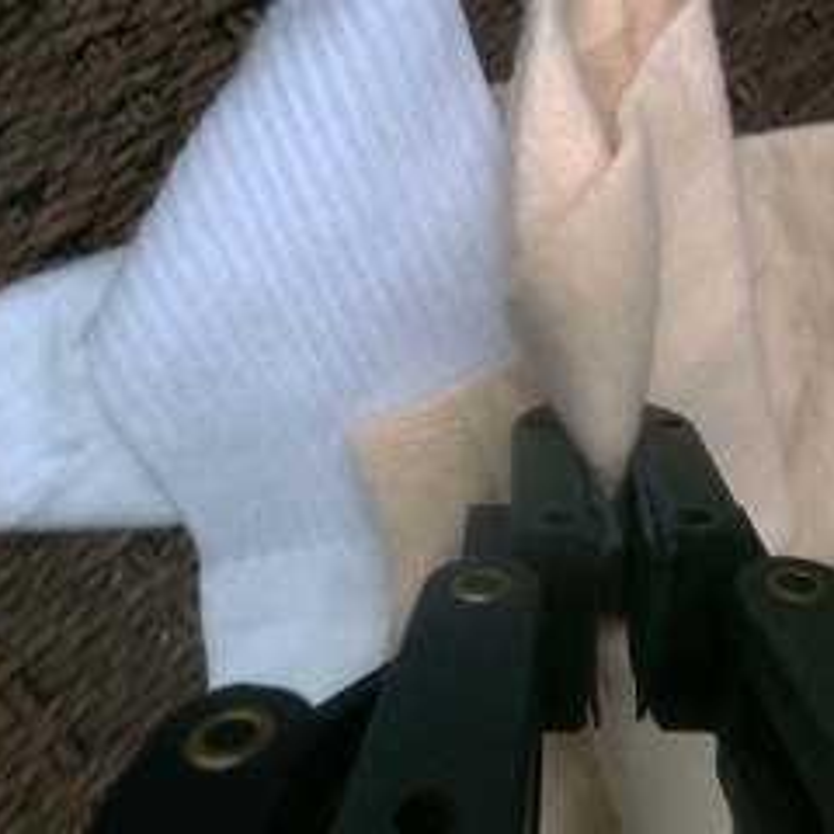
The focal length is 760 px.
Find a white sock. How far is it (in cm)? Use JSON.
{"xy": [300, 300], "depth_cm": 10.8}
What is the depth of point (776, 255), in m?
0.141
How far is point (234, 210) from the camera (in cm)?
10.5
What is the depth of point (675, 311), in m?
0.101
